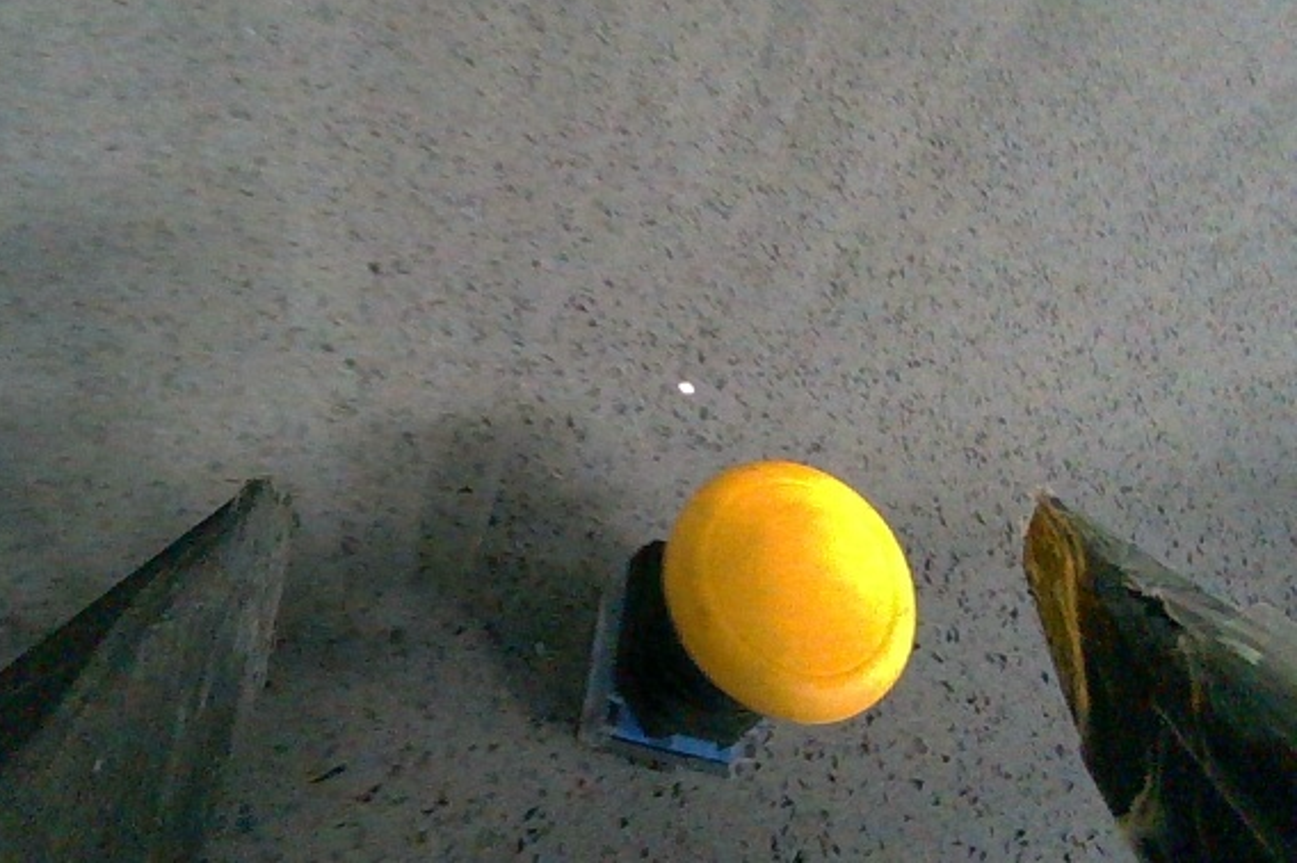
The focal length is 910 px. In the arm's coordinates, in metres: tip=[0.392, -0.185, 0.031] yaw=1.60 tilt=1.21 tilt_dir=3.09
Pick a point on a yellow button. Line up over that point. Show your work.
Yellow button: at (788, 592)
Where the gripper would land: (493, 745)
Offset right in the picture ≈ 0.030 m
Offset up in the picture ≈ 0.004 m
Picture right, in the arm's axes = (cos(yaw), sin(yaw)) = (cos(1.60), sin(1.60)) = (-0.029, 1.000)
Picture up, in the arm's axes = (-sin(yaw), cos(yaw)) = (-1.000, -0.029)
Move = offset right × picture right + offset up × picture up = 0.030 × (-0.029, 1.000) + 0.004 × (-1.000, -0.029) = (-0.005, 0.030) m
Goal = tip + move = (0.392, -0.185) + (-0.005, 0.030) = (0.387, -0.155) m
Distance to move = √((-0.005)² + 0.030²) = 0.030 m
Already lined up (within 0.02 m)? 0.030 ≥ 0.02, so no
